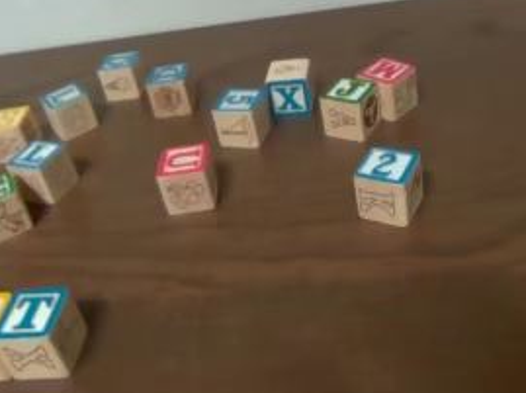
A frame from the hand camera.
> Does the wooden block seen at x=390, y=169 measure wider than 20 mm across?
yes
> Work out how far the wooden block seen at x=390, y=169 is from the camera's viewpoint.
34.3 cm
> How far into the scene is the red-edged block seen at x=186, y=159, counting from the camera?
38.5 cm
